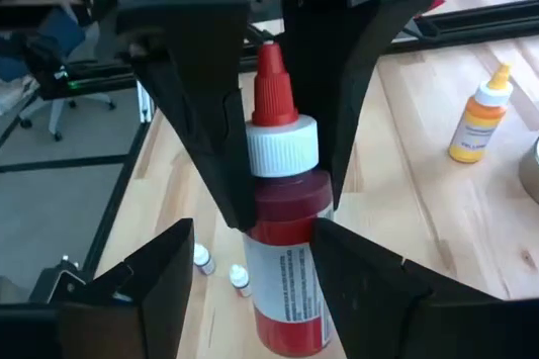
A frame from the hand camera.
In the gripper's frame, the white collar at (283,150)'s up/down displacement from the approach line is 2.8 centimetres up.
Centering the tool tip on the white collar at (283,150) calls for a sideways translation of 0.7 centimetres right.
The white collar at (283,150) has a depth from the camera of 10.4 centimetres.
